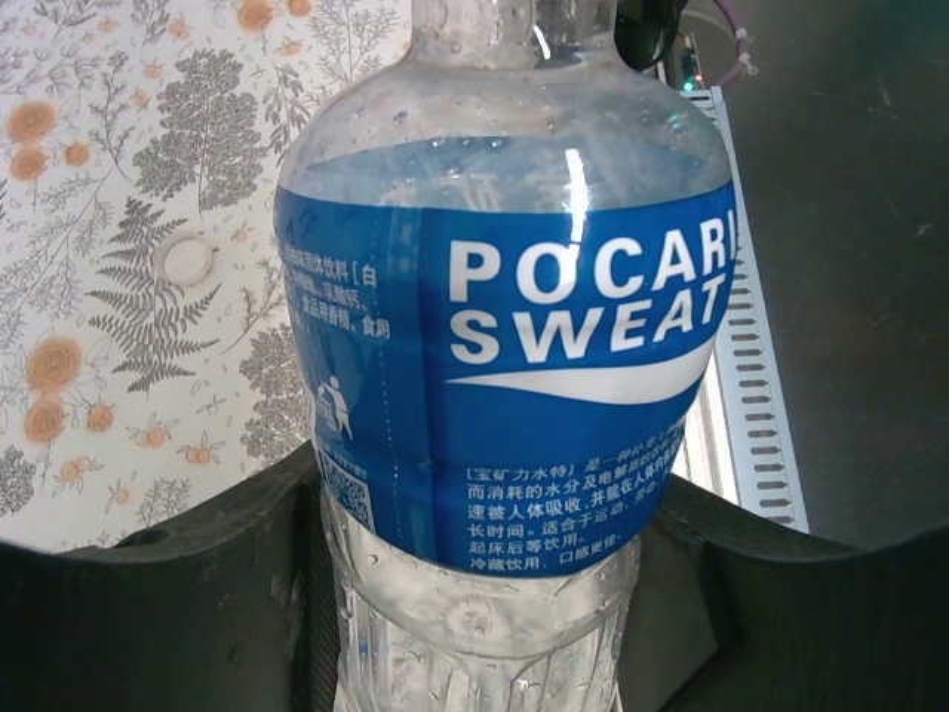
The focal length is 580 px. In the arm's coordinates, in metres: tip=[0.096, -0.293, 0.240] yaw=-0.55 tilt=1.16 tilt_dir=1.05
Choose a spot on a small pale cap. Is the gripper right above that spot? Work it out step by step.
Small pale cap: at (184, 260)
Spot straight below the gripper: (473, 430)
Gap right in the picture ≈ -0.231 m
Gap up in the picture ≈ 0.167 m
Picture right, in the arm's axes = (cos(yaw), sin(yaw)) = (cos(-0.55), sin(-0.55)) = (0.853, -0.523)
Picture up, in the arm's axes = (-sin(yaw), cos(yaw)) = (0.523, 0.853)
Move = gap right × picture right + gap up × picture up = -0.231 × (0.853, -0.523) + 0.167 × (0.523, 0.853) = (-0.110, 0.263) m
Target = tip + move = (0.096, -0.293) + (-0.110, 0.263) = (-0.014, -0.030) m
Length of the move = √((-0.110)² + 0.263²) = 0.285 m
Lined up (within 0.02 m)? 0.285 ≥ 0.02, so no
